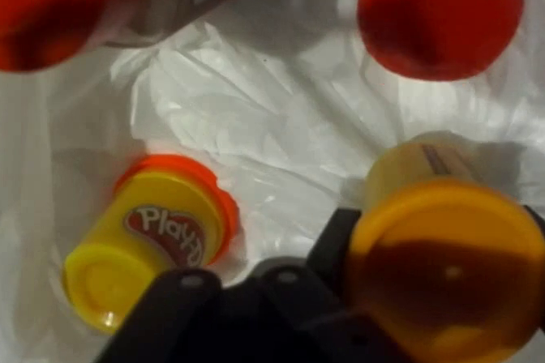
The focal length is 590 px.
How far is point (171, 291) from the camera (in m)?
0.12
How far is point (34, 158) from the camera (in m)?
0.18
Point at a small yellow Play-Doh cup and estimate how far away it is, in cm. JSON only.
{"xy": [161, 211], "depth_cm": 21.0}
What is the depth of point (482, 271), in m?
0.14
